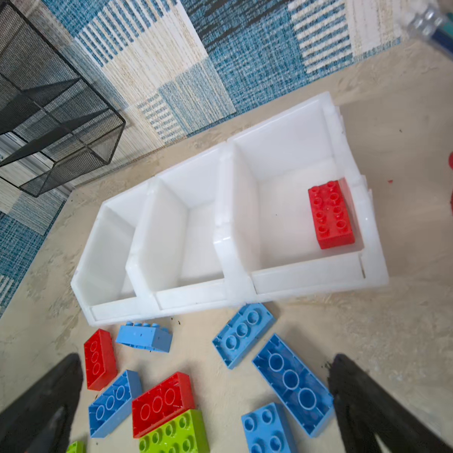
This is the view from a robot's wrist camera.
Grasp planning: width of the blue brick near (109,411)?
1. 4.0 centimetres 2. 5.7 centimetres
1.
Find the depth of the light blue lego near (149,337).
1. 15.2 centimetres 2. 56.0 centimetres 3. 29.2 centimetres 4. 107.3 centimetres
3.
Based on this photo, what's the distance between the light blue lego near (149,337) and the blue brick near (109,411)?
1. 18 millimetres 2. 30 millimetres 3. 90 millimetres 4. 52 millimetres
3.
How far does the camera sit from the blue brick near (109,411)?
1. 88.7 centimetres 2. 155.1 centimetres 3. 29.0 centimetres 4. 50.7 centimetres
3.
